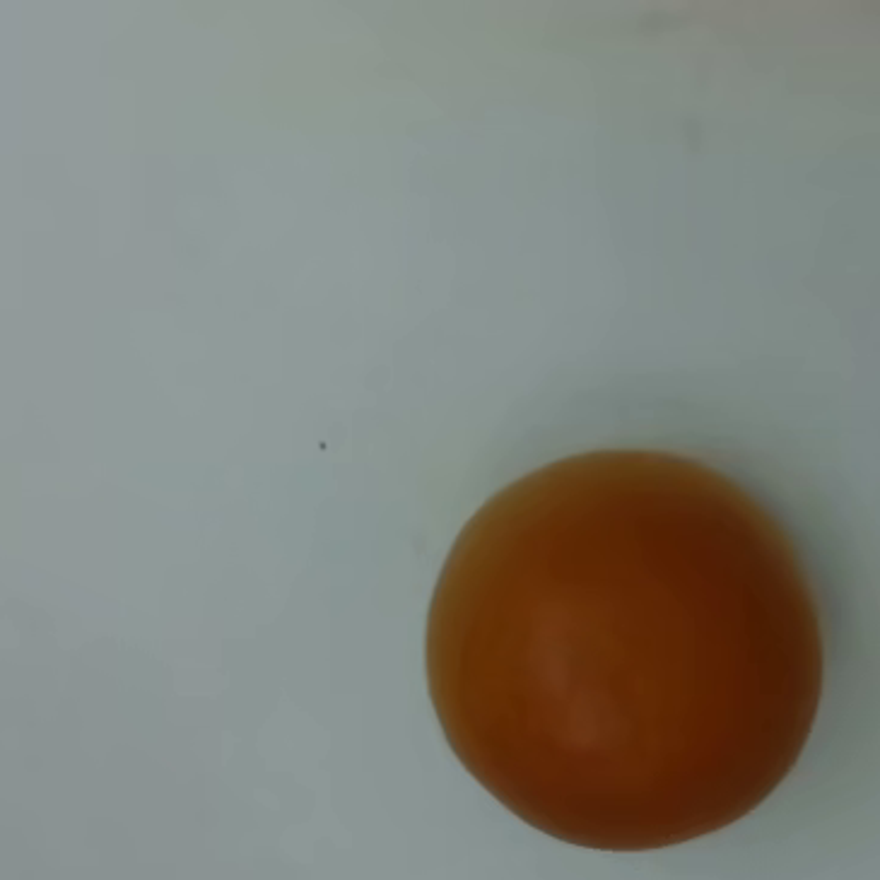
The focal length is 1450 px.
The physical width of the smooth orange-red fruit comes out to 66 mm.
